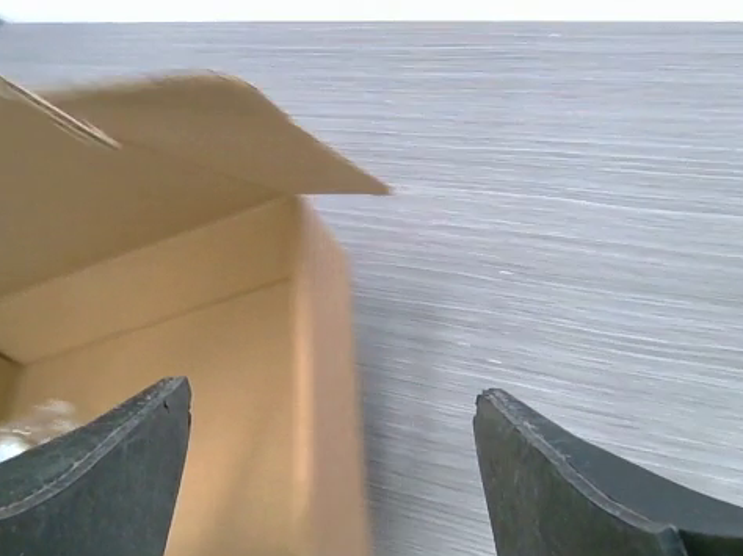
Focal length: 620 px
Moving straight along its axis, the tool tip reaches the level of the box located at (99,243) after 5.4 inches.
The side offset from the fingertips to the box works out to 4.5 inches to the left.
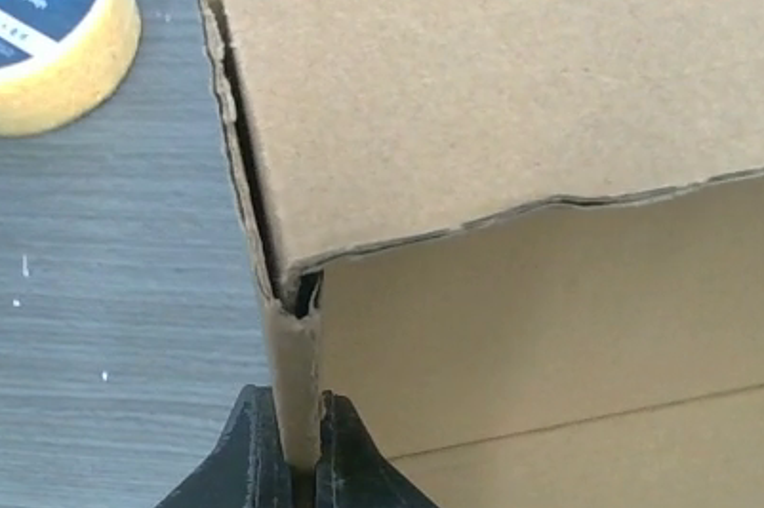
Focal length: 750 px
Moving straight along its axis, the tool tip reaches the level of the tape roll after 9.2 inches.
The side offset from the fingertips to the box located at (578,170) works out to 1.4 inches to the right.
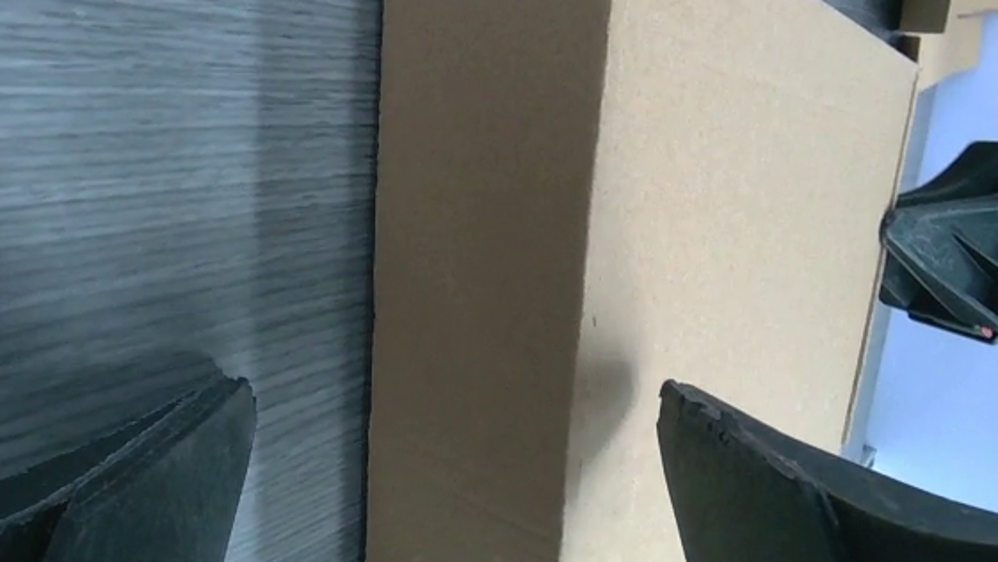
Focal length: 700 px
Moving straight along its axis, the tool tip reaches the level of the box located at (643,143) after 1.1 inches.
The side offset from the fingertips to the box located at (643,143) works out to 1.5 inches to the right.
